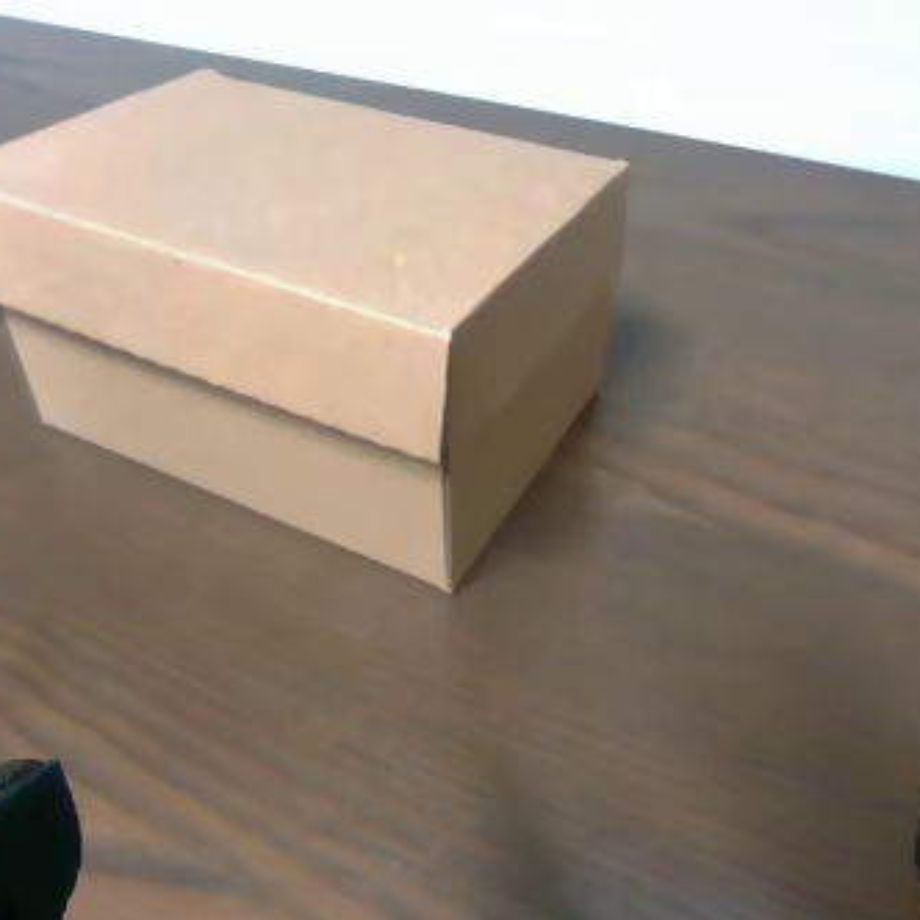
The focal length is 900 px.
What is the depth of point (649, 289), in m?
0.446
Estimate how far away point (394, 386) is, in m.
0.244
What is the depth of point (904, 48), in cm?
51.6
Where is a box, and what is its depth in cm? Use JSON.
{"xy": [295, 275], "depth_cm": 24.8}
